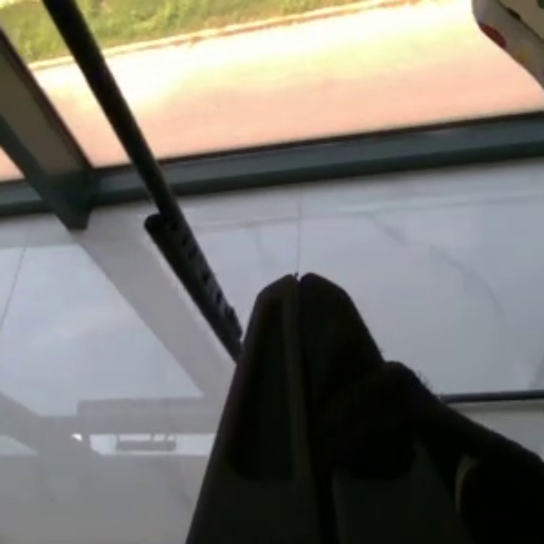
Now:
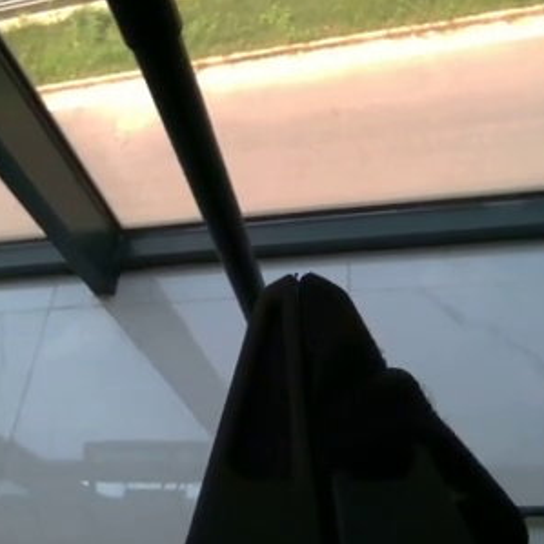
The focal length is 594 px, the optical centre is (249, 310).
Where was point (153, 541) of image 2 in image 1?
[137, 479]
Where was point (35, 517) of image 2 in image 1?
[25, 460]
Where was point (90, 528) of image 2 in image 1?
[77, 469]
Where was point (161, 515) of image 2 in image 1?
[144, 455]
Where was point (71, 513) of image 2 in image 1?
[59, 456]
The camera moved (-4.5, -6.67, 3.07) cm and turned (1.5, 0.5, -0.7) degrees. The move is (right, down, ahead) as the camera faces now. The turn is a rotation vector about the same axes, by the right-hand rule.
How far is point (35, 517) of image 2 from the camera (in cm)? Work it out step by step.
Same point in image 1: (25, 460)
Lens distortion: small
With the camera's turn undone = (25, 460) rotated by (-1.5, -0.5, 0.7) degrees = (16, 474)
Shift in y = 474 - 517 = -43 px
Pixels from centre = 474 - 310 = 164 px
Depth = (focal length × move down - pixels from centre × move ahead) / shift = (594 × (-6.67) - 164 × 3.07) / (-43) = (-3961.98 - 503.48) / (-43) = -4465.46 / (-43) = 103.8 cm
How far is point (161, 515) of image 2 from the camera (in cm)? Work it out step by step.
Same point in image 1: (144, 455)
Lens distortion: small
With the camera's turn undone = (144, 455) rotated by (-1.5, -0.5, 0.7) degrees = (136, 470)
Shift in y = 470 - 515 = -45 px
Pixels from centre = 470 - 310 = 160 px
Depth = (focal length × move down - pixels from centre × move ahead) / shift = (594 × (-6.67) - 160 × 3.07) / (-45) = (-3961.98 - 491.2) / (-45) = -4453.18 / (-45) = 99.0 cm
